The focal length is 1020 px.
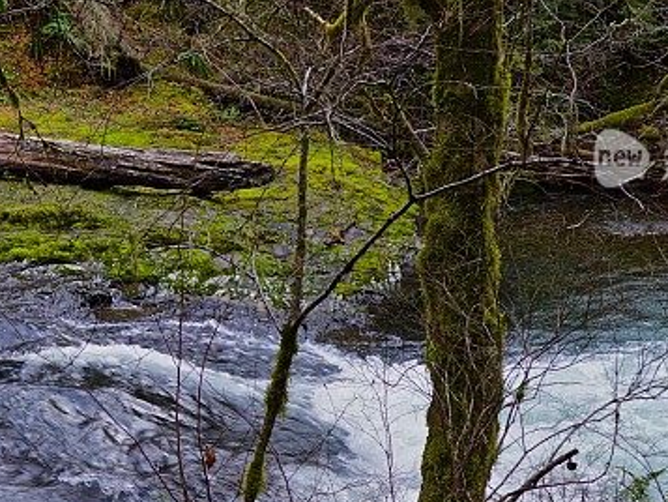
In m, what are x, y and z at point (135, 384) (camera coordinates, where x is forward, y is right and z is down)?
(7.82, -1.52, 1.02)

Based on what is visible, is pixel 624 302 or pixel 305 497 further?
pixel 624 302

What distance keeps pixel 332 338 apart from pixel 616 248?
434cm

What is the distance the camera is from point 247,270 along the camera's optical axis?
8849mm

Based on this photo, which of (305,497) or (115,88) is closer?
(305,497)

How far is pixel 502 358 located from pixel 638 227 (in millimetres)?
8885

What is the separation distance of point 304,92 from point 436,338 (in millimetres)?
1413

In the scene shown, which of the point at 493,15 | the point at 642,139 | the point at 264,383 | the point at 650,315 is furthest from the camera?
the point at 642,139

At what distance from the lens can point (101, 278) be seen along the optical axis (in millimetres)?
9531

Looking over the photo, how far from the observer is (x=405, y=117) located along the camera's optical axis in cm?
421

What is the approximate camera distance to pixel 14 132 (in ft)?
36.1

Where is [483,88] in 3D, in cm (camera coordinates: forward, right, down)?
(426, 62, -68)

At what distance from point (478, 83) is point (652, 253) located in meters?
7.93

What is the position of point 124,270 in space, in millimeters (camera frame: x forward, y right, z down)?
(9547, -1978, 184)

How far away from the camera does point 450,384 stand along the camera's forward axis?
441 centimetres

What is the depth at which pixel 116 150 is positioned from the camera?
11181 mm

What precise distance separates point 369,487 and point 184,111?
25.9ft

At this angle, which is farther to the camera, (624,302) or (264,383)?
(624,302)

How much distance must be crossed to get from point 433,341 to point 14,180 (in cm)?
784

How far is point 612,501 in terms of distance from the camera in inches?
247

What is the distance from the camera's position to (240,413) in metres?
7.59

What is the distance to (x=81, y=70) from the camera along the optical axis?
51.0 ft

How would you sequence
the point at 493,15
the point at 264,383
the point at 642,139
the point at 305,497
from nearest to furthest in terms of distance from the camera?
1. the point at 493,15
2. the point at 305,497
3. the point at 264,383
4. the point at 642,139
